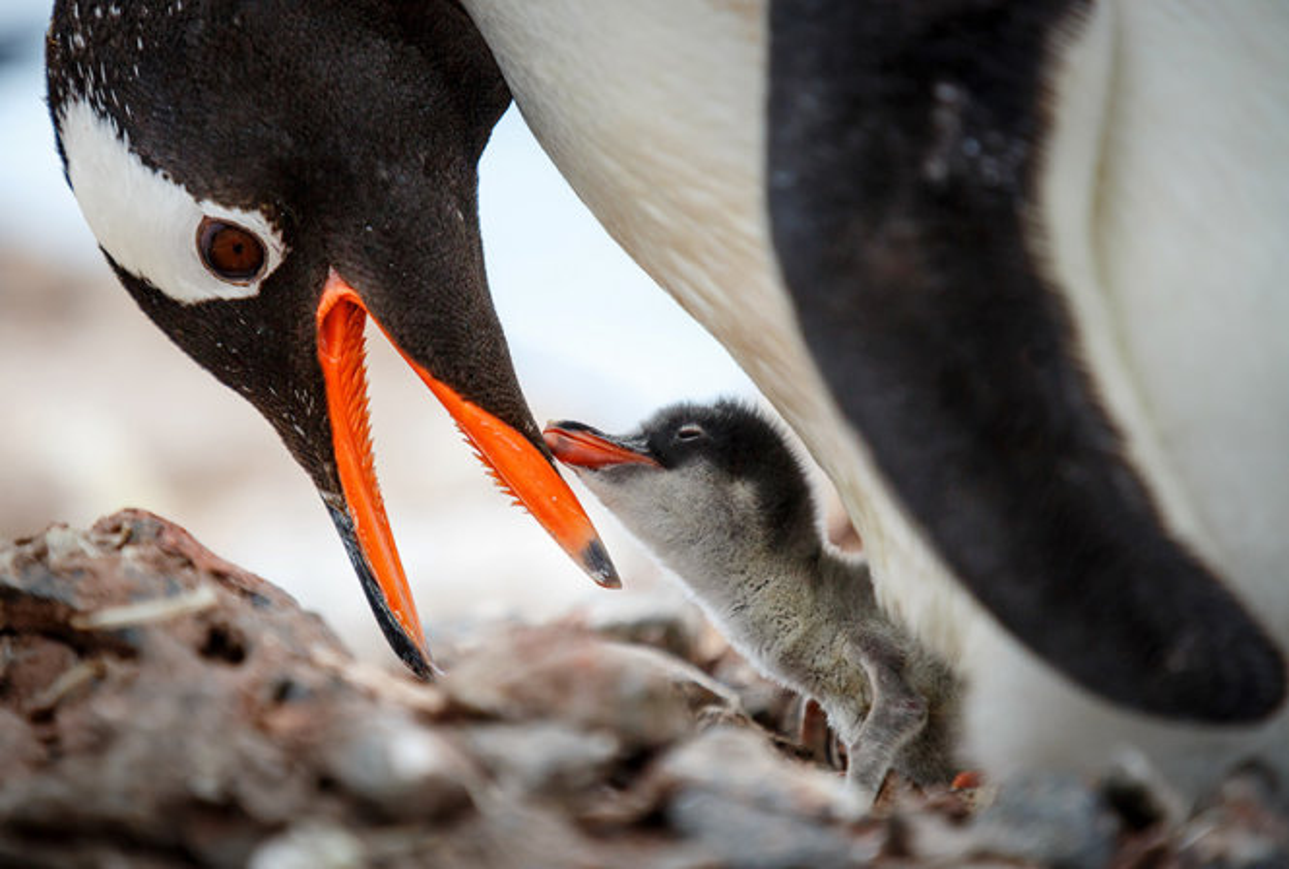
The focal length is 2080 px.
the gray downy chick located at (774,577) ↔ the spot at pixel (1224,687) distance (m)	0.184
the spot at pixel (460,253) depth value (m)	0.466
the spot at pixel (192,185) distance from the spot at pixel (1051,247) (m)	0.191
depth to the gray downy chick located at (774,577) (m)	0.514
